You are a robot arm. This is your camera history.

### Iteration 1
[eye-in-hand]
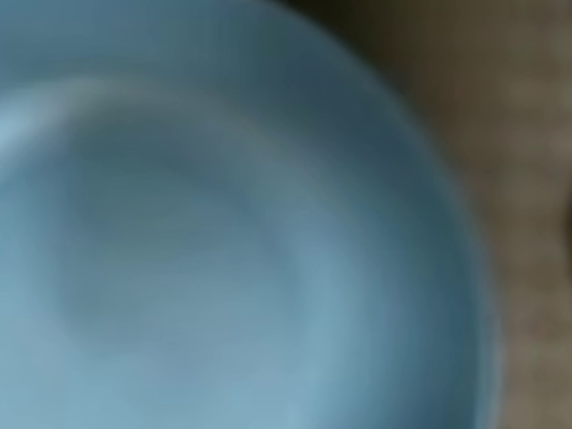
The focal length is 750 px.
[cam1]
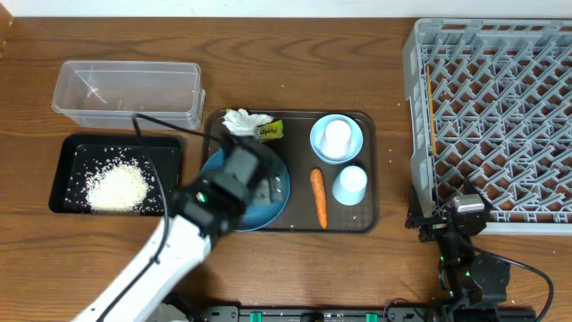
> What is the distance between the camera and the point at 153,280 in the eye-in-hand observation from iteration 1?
About 23.1cm

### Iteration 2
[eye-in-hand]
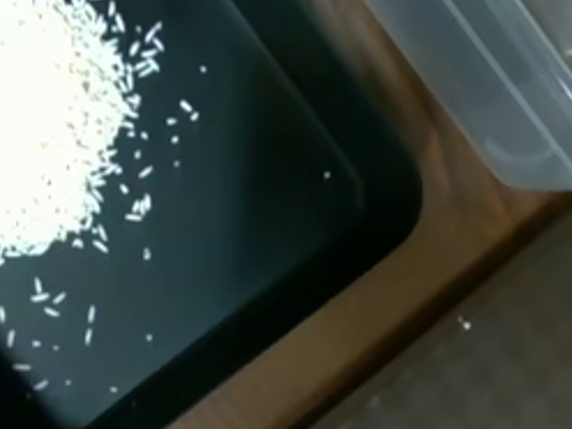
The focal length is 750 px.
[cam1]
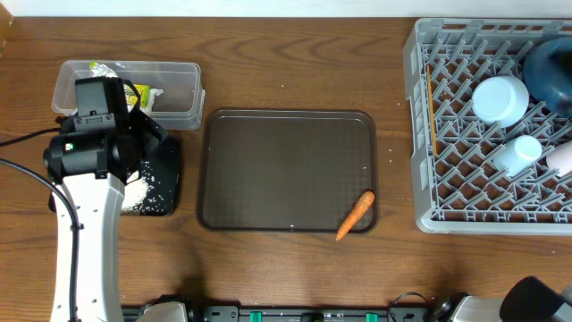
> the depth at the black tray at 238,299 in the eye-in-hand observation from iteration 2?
About 30.4cm
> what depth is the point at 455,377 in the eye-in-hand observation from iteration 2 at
About 32.5cm
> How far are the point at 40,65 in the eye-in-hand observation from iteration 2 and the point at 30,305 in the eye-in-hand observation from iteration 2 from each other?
About 9.4cm
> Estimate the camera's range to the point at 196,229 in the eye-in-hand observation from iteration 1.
About 23.5cm
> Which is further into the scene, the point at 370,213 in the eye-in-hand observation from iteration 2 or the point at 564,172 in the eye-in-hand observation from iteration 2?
The point at 370,213 in the eye-in-hand observation from iteration 2
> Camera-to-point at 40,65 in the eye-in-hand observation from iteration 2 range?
About 28.6cm
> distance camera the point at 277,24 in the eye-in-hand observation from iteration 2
About 30.3cm
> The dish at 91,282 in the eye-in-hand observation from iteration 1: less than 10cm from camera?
No
